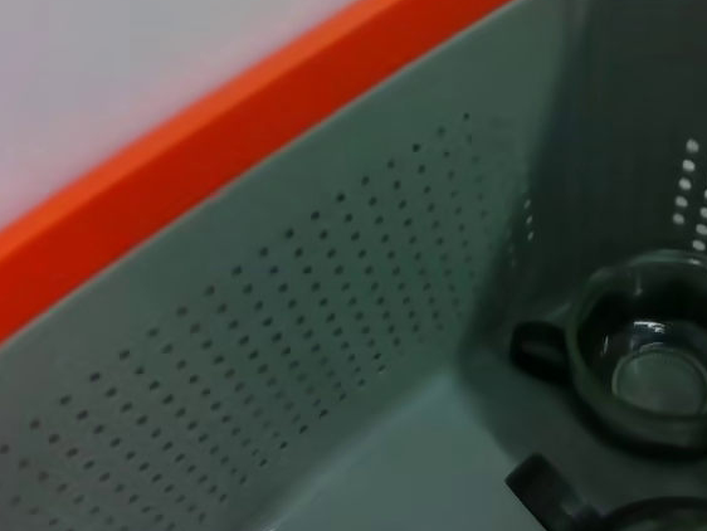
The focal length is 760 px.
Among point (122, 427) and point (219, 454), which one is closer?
point (122, 427)

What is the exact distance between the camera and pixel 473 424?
1.105 ft

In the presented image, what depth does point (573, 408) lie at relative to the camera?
1.078 feet

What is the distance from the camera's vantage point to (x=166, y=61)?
0.199 meters

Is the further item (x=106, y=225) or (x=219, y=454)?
(x=219, y=454)

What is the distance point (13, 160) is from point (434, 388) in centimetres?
21.6

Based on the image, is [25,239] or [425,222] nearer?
[25,239]

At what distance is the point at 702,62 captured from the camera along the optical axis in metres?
0.250

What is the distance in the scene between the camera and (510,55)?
25.1cm

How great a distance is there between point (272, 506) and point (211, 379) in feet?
0.321

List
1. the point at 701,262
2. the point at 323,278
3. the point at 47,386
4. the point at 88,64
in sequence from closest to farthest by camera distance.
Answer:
the point at 88,64
the point at 47,386
the point at 323,278
the point at 701,262

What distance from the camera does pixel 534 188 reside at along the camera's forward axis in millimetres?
304

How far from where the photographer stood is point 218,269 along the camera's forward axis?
0.765 feet

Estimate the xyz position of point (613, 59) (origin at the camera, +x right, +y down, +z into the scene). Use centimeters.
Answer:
(8.9, -7.1, 26.4)

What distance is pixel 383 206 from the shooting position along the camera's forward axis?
0.261 metres

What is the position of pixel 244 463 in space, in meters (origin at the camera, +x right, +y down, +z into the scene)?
(-0.043, 0.078, 0.302)

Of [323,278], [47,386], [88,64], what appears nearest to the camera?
[88,64]

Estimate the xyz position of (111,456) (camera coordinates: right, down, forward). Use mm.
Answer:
(-79, 62, 252)

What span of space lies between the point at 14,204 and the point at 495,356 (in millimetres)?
222

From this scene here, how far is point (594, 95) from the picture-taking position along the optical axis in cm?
27.6

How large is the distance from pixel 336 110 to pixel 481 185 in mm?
81

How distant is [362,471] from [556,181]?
0.488ft

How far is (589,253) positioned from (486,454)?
0.323ft
